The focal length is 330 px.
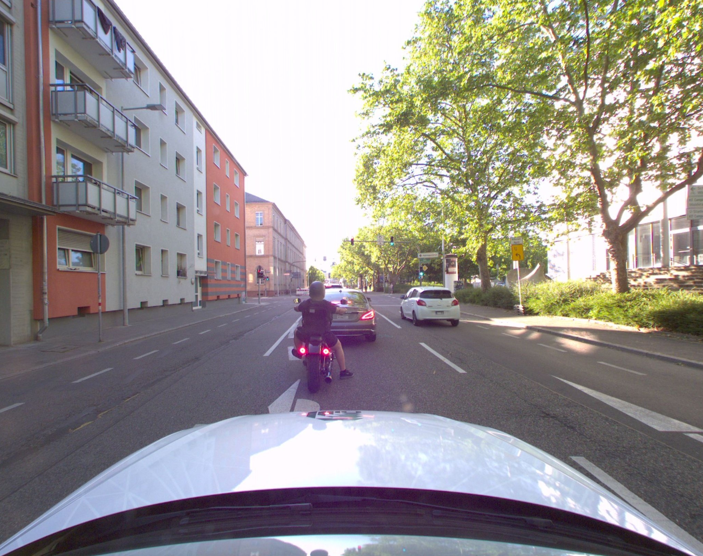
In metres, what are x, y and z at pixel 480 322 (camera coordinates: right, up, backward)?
(5.07, -1.76, -13.62)

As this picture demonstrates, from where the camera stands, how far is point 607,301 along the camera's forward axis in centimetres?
1140

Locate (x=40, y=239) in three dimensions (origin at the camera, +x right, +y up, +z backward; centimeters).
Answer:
(-907, 111, -911)

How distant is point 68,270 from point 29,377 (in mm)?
6129

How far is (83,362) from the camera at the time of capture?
708 cm

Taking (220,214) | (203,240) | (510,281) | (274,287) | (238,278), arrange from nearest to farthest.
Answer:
(510,281), (203,240), (220,214), (238,278), (274,287)

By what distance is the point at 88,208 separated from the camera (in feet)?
32.0

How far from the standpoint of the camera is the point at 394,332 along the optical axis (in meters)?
10.6

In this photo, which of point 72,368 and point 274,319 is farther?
point 274,319

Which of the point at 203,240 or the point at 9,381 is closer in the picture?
the point at 9,381

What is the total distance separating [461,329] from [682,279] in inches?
515

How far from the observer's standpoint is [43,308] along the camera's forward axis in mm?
9071

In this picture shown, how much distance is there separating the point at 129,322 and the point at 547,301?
17.3 meters

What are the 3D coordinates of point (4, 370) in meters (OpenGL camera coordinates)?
(-7.04, -1.86, -6.27)

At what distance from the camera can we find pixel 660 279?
58.5 ft

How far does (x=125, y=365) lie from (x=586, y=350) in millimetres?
10063

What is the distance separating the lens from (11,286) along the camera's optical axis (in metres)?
8.40

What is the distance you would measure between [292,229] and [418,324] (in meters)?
59.7

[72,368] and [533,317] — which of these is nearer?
[72,368]

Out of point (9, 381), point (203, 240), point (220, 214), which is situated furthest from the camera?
point (220, 214)

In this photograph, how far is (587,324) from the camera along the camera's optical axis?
1136cm

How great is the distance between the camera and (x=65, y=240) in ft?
34.1

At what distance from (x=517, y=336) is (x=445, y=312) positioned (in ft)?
7.81
